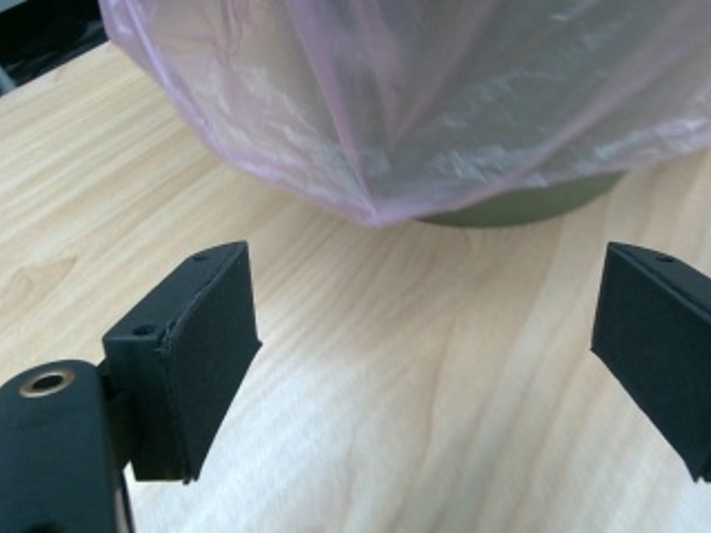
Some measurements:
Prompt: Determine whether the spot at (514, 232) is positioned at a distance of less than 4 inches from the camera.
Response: No.

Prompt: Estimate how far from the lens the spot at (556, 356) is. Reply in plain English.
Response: The photo places the spot at (556, 356) at a depth of 6.5 inches.

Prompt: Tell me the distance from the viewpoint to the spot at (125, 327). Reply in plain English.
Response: The distance between the lens and the spot at (125, 327) is 2.6 inches.

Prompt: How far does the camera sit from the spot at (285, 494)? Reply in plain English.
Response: From the lens, the spot at (285, 494) is about 6.0 inches away.

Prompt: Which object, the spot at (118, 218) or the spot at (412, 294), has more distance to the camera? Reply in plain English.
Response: From the camera's viewpoint, the farther of the spot at (118, 218) and the spot at (412, 294) is the spot at (118, 218).

